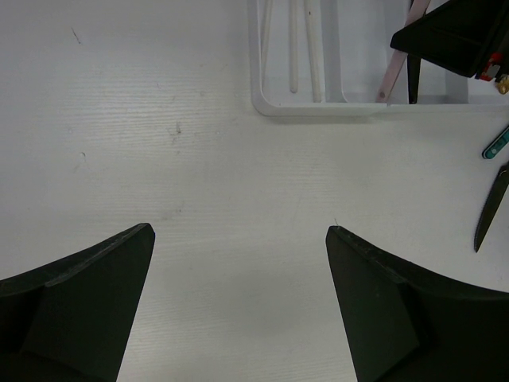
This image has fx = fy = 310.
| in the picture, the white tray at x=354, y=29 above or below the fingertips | Above. |
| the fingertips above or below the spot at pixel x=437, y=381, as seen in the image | Above. |
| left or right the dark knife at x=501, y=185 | Right. |
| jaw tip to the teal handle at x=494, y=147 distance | 40.4cm. |
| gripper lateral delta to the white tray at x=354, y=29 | 12.1cm right. |
